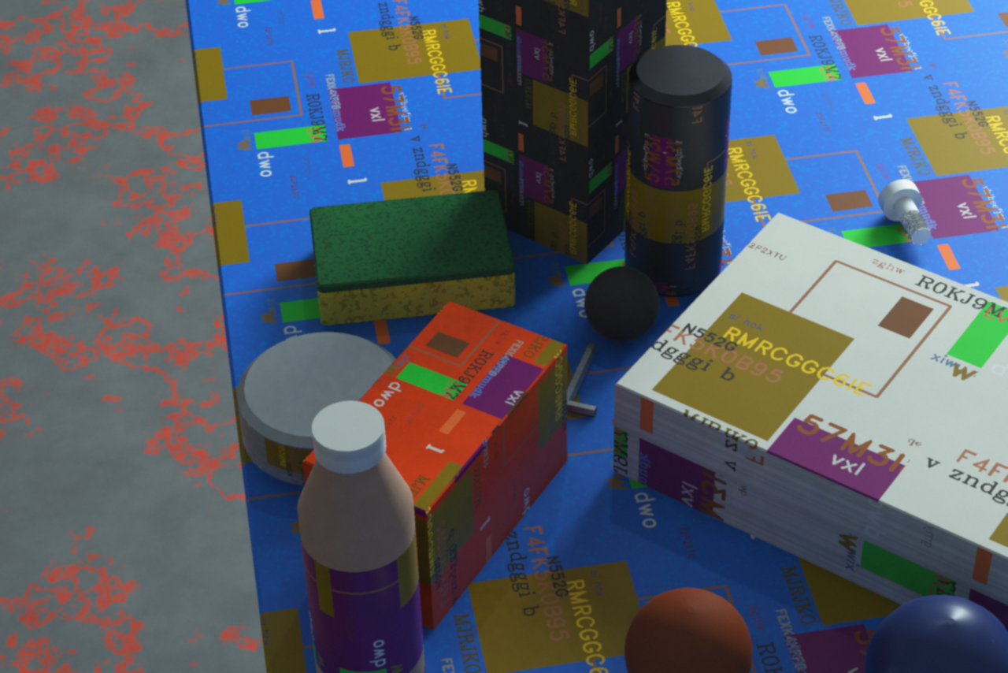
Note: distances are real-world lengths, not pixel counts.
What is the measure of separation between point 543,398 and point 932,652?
22.7 cm

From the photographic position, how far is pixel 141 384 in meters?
2.18

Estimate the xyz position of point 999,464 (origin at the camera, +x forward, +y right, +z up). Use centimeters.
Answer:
(102.3, 22.8, -5.9)

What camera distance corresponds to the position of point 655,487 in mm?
1097

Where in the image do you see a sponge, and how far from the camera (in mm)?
(411, 257), 1191 mm

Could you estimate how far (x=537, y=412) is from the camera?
3.471 feet

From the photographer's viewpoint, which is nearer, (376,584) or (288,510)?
(376,584)

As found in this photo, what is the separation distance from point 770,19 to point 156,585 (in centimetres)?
86.1

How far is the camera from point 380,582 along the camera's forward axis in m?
0.95

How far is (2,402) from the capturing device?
2166mm

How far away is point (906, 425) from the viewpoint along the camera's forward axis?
1044 millimetres

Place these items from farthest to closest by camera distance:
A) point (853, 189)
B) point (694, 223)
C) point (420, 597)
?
point (853, 189) → point (694, 223) → point (420, 597)

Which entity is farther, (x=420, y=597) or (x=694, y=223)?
(x=694, y=223)

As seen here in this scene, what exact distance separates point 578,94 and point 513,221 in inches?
4.50

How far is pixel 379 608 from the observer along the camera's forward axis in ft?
3.14

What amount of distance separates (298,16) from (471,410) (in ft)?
1.55

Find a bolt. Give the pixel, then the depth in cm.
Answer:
(905, 209), 123.5 cm

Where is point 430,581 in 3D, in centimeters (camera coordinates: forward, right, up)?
(101.1, -3.4, -11.1)

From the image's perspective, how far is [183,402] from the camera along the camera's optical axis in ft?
7.09
